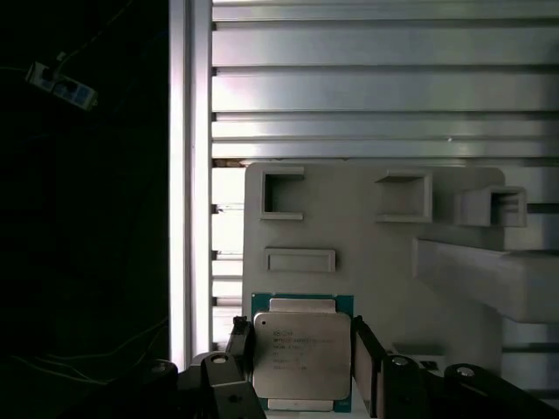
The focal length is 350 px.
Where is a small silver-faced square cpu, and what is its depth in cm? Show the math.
Location: (303, 340)
Opposite edges: (302, 299), (302, 399)
Span in the image = 399 - 299 = 100 px
True span ≈ 4.1 cm
Distance = focal length × true span / span in the image = 350 × 4.1 / 100 = 14.3 cm
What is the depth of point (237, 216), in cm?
29.9
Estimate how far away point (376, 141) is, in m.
0.296
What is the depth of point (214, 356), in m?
0.112
